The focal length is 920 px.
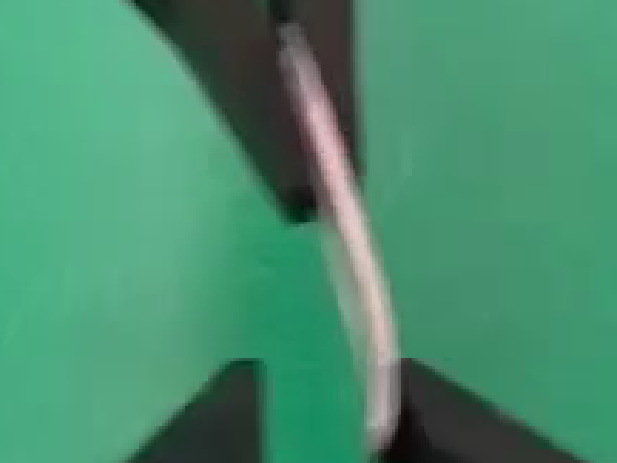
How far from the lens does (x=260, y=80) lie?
0.121m

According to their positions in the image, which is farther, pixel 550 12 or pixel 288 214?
pixel 550 12

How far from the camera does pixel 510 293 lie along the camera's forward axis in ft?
0.881

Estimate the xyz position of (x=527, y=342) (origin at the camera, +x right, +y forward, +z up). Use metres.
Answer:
(0.059, 0.257, -0.031)

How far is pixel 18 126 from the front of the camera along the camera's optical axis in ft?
1.066

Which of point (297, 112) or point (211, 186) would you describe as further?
point (211, 186)

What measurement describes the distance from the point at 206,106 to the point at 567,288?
0.452 feet

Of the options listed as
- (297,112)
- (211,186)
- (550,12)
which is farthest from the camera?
(550,12)

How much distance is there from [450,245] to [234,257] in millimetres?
65

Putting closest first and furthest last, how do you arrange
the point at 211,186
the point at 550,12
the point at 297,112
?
the point at 297,112 < the point at 211,186 < the point at 550,12

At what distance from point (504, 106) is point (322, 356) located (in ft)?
0.383

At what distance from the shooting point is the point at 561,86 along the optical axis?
0.324 m

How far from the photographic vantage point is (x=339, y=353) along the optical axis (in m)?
0.258

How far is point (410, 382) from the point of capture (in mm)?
100

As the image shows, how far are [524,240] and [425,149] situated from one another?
48mm

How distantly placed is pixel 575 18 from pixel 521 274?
0.122 metres

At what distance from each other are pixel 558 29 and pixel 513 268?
0.371ft

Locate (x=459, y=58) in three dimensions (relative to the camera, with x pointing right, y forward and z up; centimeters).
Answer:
(5.3, 33.6, 6.2)

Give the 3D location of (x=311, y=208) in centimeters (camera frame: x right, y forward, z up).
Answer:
(0.0, 12.3, 0.3)

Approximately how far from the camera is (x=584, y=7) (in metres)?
0.351

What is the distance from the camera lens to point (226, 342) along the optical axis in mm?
261

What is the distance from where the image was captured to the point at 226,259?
281 millimetres

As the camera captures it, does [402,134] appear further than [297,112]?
Yes
